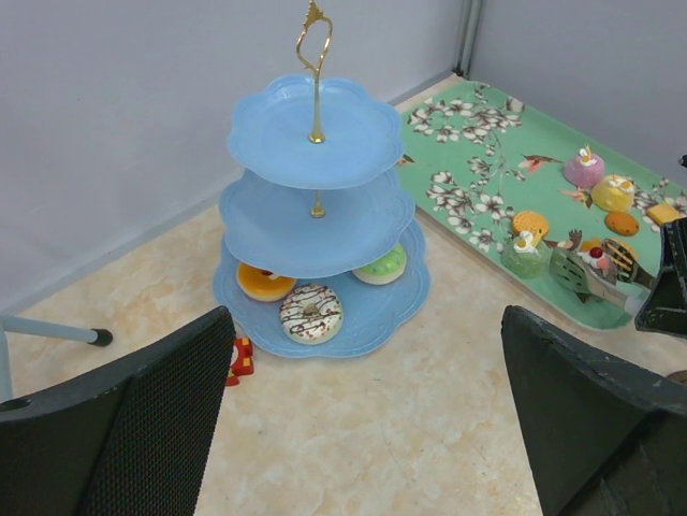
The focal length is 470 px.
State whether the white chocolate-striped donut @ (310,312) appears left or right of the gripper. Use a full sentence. From the hand's current position, the white chocolate-striped donut @ (310,312) is to the left.
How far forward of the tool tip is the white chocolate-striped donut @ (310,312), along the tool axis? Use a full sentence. In the gripper's forward direction, the gap from the tips to the white chocolate-striped donut @ (310,312) measures 20.0 cm.
